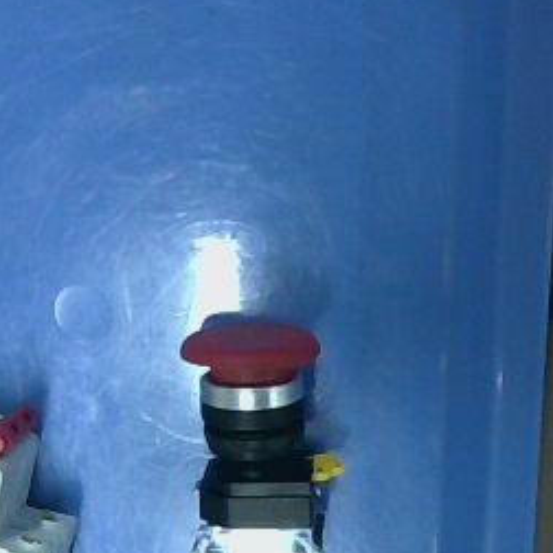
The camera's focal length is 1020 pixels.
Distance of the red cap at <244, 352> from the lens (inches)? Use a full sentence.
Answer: The estimated depth of the red cap at <244, 352> from the camera is 11 in.
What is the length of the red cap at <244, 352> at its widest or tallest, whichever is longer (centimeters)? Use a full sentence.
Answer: Taking its longest dimension, the red cap at <244, 352> measures about 4 cm.
